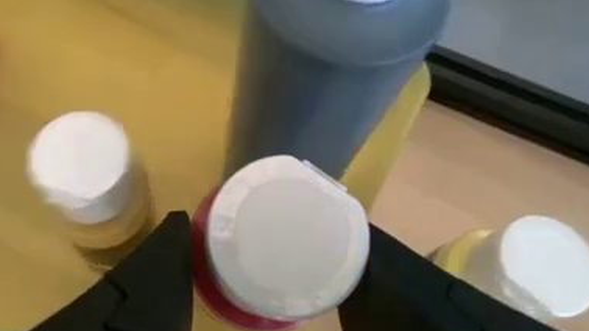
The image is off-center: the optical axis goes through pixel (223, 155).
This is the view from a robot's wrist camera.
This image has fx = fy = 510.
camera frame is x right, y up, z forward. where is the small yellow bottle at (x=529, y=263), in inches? (3.2, -1.2, 5.2)
